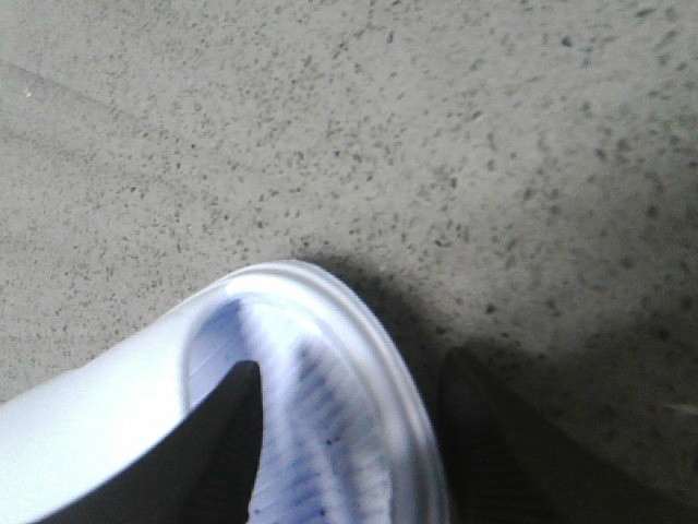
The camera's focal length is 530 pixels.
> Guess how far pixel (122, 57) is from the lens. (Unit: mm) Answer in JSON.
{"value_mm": 262}
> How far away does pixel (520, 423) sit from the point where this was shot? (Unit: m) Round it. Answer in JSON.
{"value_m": 0.08}
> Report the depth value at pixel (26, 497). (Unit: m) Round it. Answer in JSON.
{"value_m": 0.13}
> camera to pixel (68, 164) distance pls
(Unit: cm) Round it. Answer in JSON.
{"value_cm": 28}
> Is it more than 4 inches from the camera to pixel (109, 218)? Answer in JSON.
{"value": true}
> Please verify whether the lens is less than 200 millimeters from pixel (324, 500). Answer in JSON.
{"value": true}
